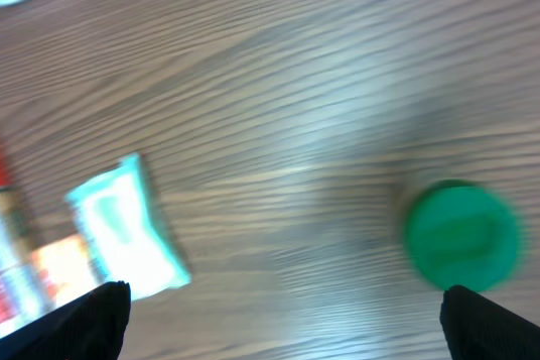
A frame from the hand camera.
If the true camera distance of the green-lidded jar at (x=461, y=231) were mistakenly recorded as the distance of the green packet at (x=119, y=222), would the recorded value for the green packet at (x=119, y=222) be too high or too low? Too low
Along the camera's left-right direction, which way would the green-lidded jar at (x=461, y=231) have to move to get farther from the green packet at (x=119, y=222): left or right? Right
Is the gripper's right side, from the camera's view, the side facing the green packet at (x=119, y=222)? No
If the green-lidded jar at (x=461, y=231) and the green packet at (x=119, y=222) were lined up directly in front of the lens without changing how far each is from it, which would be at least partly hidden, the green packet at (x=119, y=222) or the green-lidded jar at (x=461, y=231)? The green packet
